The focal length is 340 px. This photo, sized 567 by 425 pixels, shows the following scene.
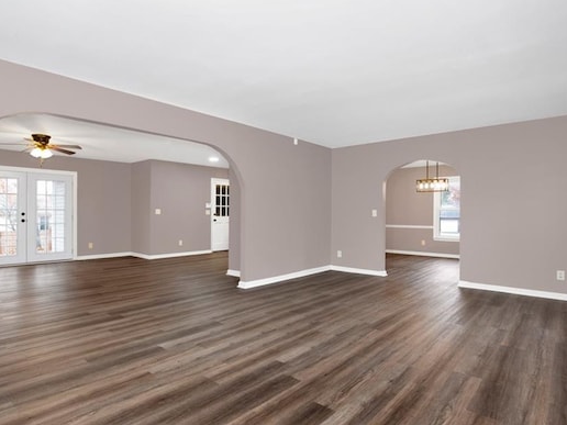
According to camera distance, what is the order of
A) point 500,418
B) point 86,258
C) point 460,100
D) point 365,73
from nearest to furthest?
point 500,418
point 365,73
point 460,100
point 86,258

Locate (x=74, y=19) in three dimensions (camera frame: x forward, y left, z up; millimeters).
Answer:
(2393, 1482, 1365)

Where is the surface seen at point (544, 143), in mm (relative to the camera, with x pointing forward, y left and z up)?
(4721, -3617, 955)

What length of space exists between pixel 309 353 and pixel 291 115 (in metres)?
3.17

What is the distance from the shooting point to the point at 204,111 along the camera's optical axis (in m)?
4.45

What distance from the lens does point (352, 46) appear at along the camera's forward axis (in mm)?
2758

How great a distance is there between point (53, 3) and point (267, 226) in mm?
3805

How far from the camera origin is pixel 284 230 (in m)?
5.75

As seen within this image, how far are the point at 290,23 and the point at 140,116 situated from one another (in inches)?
86.9

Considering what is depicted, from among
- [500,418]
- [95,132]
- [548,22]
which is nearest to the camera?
[500,418]

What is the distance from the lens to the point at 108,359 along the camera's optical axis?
261 centimetres

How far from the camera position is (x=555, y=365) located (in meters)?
2.58

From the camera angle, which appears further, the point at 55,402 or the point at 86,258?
the point at 86,258

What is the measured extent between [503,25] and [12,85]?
405 centimetres

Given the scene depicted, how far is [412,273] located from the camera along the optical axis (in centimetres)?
650

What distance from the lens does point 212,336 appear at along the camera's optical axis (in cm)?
313

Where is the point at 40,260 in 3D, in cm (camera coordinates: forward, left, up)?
(756, 555, -111)

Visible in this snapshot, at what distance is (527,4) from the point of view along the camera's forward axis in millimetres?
2230

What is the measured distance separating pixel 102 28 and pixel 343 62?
194 centimetres

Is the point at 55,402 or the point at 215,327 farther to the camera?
the point at 215,327

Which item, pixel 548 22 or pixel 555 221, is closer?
pixel 548 22

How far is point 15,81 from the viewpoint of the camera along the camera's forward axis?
303 centimetres

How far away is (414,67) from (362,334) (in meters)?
2.55
